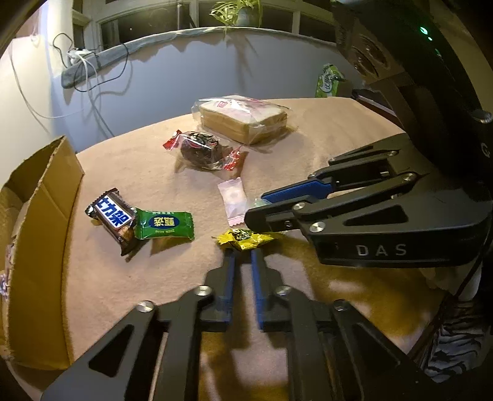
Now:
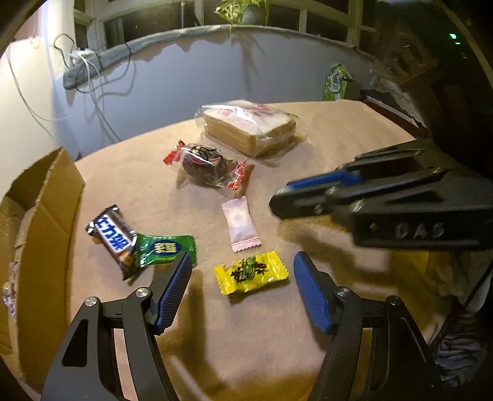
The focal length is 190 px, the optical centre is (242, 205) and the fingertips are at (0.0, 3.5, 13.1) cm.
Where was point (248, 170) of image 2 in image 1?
[242, 155]
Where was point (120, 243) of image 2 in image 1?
[120, 219]
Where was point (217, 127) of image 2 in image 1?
[212, 118]
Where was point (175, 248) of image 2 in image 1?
[173, 222]
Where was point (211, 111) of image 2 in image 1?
[207, 103]
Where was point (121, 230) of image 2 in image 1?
[121, 207]
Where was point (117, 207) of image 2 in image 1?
[117, 190]
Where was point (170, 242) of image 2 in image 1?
[169, 217]
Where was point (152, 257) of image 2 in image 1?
[152, 230]
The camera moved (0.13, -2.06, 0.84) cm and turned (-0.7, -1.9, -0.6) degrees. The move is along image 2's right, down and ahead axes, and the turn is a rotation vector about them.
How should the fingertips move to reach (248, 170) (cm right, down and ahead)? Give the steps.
Same point in image 1: (242, 155)
Lens distortion: too large to triangulate
Depth ~ 20.1 cm
Right of the camera = (x - centre x) * depth / focal length = (248 - 242) * 20.1 / 190 = 0.6 cm
Down from the camera = (y - centre y) * depth / focal length = (170 - 205) * 20.1 / 190 = -3.7 cm
From the fingertips = (right, down, depth) - fingertips = (0.6, -3.7, 20.1) - (0.0, 3.5, 13.1) = (0.6, -7.2, 7.0) cm
Between the fingers? no
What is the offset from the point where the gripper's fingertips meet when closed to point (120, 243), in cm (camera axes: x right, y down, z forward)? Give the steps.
Same point in image 1: (120, 219)
Lens distortion: too large to triangulate
Depth ~ 12.0 cm
Right of the camera ~ -9.3 cm
Down from the camera ~ 2.9 cm
From the fingertips = (right, down, depth) - fingertips = (-9.3, 2.9, 12.0) - (0.0, 3.5, 13.1) = (-9.3, -0.6, -1.1) cm
Between the fingers? no
